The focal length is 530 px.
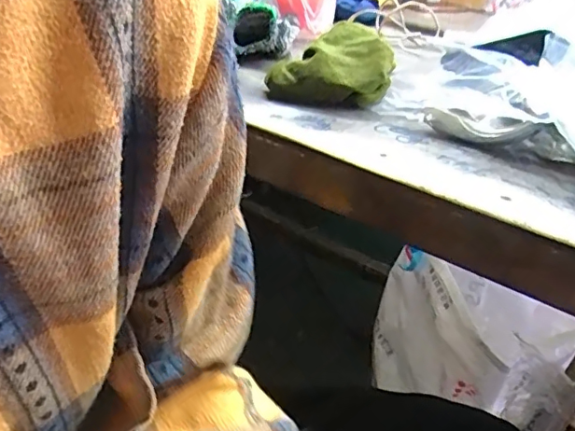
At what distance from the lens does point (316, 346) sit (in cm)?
156.6

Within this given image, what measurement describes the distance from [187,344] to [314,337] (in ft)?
4.110

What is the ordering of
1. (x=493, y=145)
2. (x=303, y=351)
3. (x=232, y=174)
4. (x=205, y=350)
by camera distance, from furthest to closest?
(x=303, y=351)
(x=493, y=145)
(x=205, y=350)
(x=232, y=174)

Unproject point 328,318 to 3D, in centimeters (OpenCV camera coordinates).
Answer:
(12.0, 30.6, 156.1)

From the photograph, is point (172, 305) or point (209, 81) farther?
point (172, 305)

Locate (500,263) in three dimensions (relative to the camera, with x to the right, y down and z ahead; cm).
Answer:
(15.4, 3.5, 38.2)

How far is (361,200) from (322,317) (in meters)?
1.168

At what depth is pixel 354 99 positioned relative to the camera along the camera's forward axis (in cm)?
50.8

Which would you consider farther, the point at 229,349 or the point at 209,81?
the point at 229,349

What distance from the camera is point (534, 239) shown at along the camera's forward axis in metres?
0.361

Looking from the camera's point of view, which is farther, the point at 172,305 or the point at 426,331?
the point at 426,331

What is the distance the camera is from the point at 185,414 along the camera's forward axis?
1.183ft

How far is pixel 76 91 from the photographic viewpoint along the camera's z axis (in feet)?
0.671

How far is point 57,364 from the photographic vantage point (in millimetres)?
264

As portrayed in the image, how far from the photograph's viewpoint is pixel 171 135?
0.239 meters

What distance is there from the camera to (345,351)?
1.531m

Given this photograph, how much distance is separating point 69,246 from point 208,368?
0.541 ft

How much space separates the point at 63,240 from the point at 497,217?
285mm

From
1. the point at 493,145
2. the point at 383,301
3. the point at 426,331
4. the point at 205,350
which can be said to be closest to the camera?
the point at 205,350

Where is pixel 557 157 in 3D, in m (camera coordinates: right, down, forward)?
(0.235, -0.051, 0.457)

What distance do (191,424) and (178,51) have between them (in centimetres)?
25.2

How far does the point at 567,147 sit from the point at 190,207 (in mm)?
338

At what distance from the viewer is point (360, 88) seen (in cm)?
50.7
